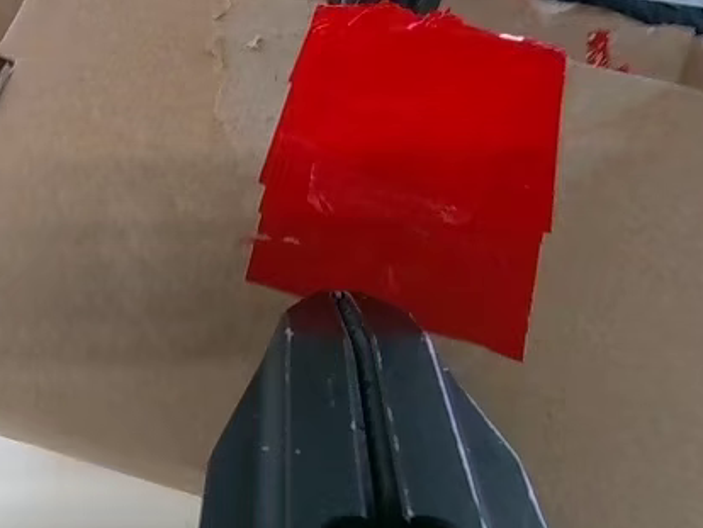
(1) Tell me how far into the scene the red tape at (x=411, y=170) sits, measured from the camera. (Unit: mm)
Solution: roughly 107 millimetres
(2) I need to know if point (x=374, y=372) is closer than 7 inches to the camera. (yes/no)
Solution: yes
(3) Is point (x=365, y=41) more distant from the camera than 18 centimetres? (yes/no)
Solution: no
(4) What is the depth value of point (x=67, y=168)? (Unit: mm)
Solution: roughly 110 millimetres
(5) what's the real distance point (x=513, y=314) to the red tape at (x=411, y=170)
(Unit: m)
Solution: roughly 0.027 metres
